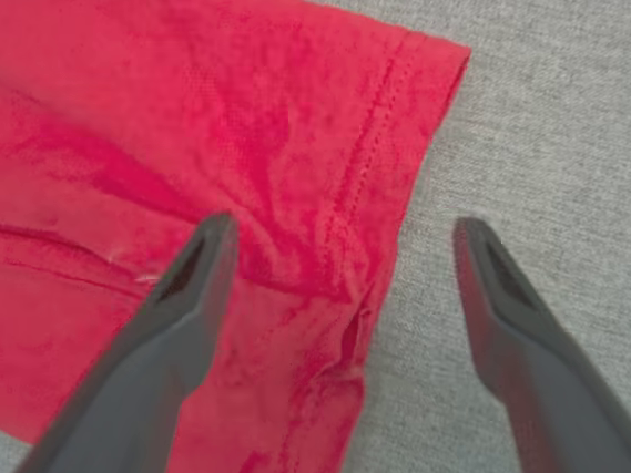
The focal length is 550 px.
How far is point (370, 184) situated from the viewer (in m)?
0.15

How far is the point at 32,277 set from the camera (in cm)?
17.4

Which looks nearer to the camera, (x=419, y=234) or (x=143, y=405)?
(x=143, y=405)

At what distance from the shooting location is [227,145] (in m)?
0.16

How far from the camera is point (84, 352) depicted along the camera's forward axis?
172 mm

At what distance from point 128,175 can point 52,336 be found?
0.06 m

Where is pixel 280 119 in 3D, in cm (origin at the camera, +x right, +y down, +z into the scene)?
(-1.0, -3.3, 15.1)

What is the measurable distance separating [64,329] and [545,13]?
0.17 m

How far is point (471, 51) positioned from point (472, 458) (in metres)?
0.11

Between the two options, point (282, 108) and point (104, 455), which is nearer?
point (104, 455)

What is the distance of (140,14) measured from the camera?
0.519ft

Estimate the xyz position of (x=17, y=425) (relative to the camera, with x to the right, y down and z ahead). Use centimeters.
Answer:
(-9.4, 5.9, 17.7)

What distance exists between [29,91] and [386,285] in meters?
0.12

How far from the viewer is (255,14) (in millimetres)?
150

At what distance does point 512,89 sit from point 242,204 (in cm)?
8.2

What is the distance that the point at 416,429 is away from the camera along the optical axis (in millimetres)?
156

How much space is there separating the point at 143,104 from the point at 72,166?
31 millimetres

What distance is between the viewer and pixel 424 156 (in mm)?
150

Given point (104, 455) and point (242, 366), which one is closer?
point (104, 455)

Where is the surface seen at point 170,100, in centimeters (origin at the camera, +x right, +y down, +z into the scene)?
(-4.3, -4.1, 15.9)

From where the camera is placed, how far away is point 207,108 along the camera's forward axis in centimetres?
15.7
